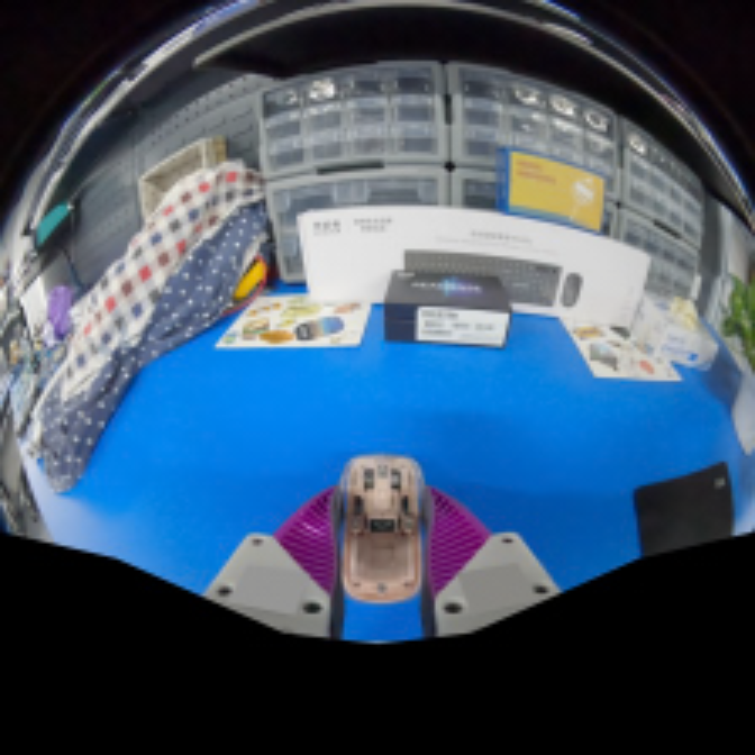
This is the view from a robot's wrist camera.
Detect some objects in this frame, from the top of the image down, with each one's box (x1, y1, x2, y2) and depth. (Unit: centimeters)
- yellow blue box: [495, 148, 607, 233], 26.7 cm
- clear plastic drawer cabinet: [266, 169, 448, 283], 36.3 cm
- clear plastic drawer cabinet: [452, 169, 617, 236], 34.1 cm
- white keyboard box: [297, 206, 651, 327], 37.9 cm
- black box: [384, 270, 512, 347], 31.4 cm
- sticker sheet: [216, 297, 371, 351], 41.0 cm
- sticker sheet: [563, 320, 681, 381], 31.4 cm

